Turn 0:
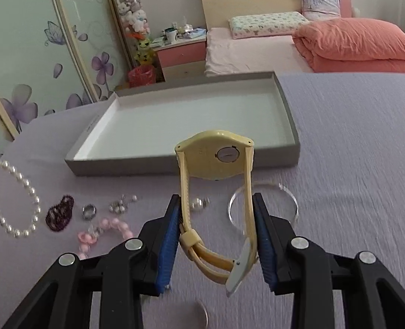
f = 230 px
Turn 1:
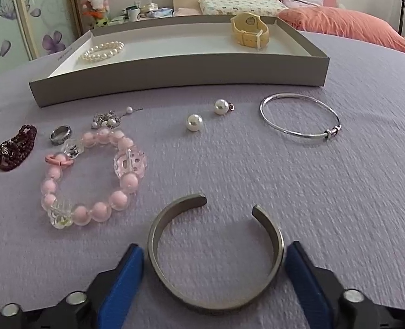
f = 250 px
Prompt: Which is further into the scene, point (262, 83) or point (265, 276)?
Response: I think point (262, 83).

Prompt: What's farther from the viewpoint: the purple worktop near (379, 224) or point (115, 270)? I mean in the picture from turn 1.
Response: It would be the purple worktop near (379, 224).

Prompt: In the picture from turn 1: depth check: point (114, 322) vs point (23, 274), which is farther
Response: I'd go with point (23, 274).

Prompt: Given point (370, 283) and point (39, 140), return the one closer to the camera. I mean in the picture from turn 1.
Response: Point (370, 283), by the look of it.

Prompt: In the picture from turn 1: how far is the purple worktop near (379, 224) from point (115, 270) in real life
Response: Somewhere around 147mm.

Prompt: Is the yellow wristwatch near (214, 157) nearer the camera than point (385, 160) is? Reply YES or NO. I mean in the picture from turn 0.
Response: YES

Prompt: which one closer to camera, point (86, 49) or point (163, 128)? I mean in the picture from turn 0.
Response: The closer one is point (163, 128).

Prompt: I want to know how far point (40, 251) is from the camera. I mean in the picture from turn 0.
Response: It's 231mm away.

